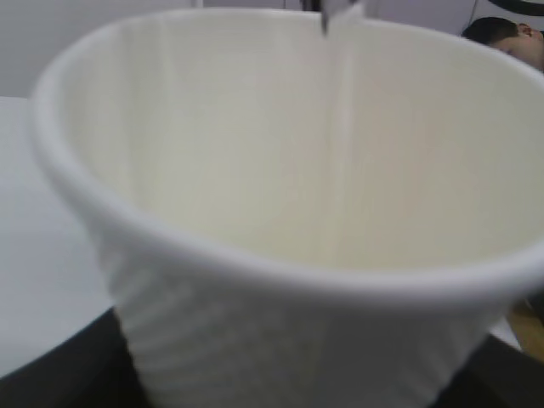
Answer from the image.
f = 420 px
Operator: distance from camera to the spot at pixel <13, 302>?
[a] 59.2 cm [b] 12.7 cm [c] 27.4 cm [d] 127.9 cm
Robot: [c]
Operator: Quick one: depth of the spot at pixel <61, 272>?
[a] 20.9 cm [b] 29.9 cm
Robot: [b]
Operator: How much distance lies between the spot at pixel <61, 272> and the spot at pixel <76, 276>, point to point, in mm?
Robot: 12 mm
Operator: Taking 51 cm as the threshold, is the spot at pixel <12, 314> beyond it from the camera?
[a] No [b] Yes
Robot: [a]
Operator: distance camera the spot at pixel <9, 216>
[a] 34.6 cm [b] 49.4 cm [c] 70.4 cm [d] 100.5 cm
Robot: [a]
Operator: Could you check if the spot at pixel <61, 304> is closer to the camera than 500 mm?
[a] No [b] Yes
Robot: [b]
